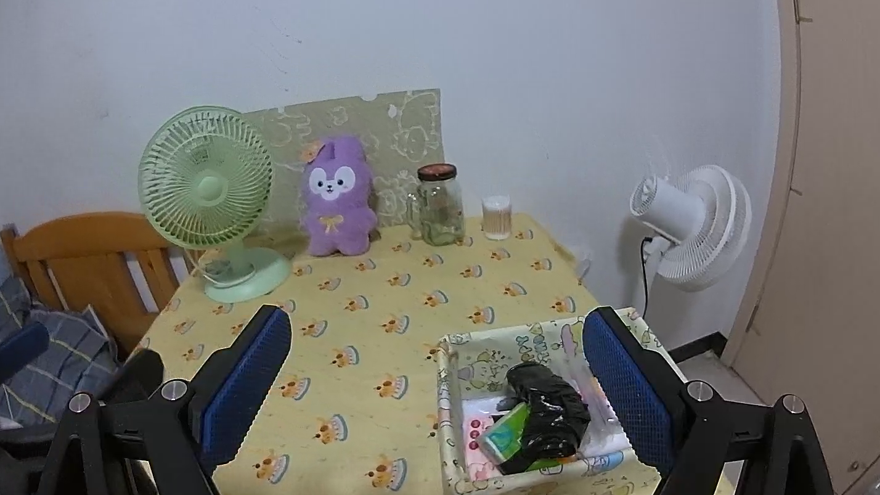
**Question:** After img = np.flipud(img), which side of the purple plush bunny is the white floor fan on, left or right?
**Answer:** right

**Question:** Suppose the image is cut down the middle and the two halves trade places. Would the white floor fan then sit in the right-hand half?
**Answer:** no

